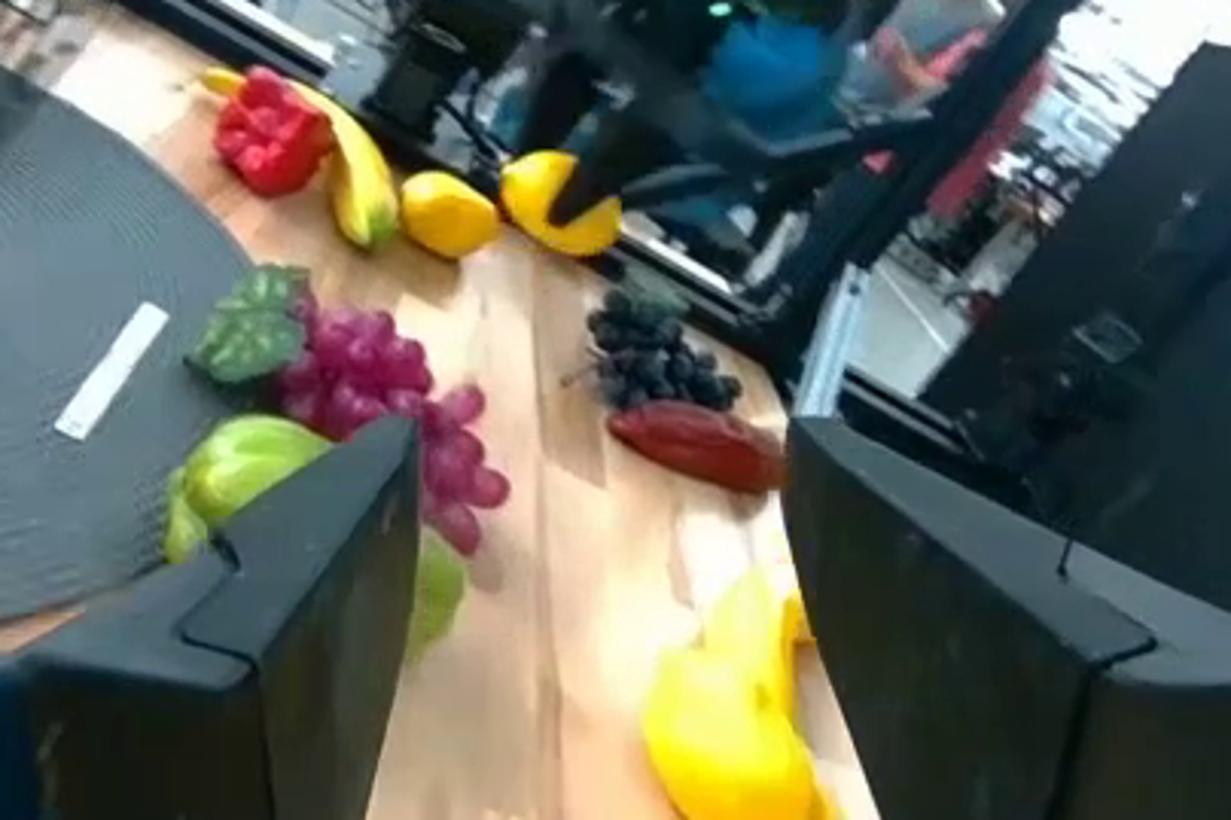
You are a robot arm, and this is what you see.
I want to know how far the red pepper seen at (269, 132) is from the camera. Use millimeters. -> 571
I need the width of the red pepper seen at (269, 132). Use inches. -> 2.5
